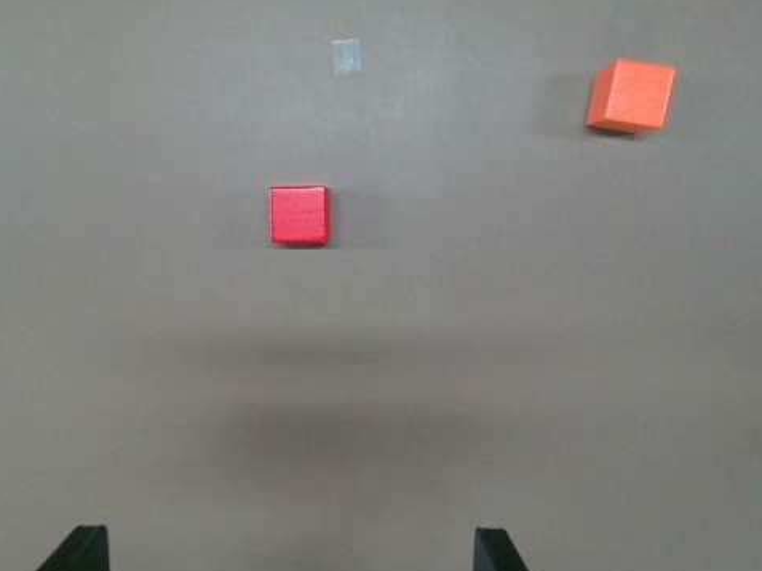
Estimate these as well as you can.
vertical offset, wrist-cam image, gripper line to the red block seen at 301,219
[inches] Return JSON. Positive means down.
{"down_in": -4.1}
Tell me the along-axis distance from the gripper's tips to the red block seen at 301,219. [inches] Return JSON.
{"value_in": 15.2}
